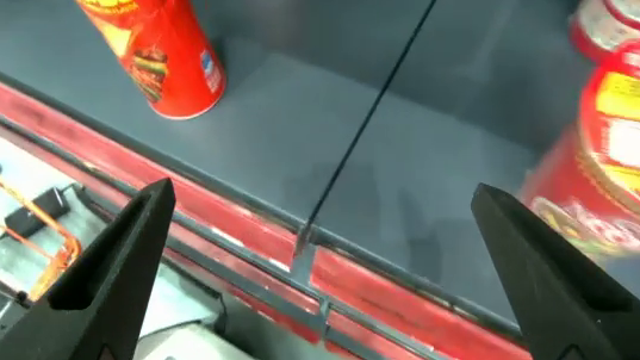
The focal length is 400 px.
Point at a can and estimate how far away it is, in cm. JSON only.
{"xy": [145, 19], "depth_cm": 22.0}
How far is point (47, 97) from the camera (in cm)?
34.0
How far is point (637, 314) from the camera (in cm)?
7.4
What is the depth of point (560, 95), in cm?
28.6
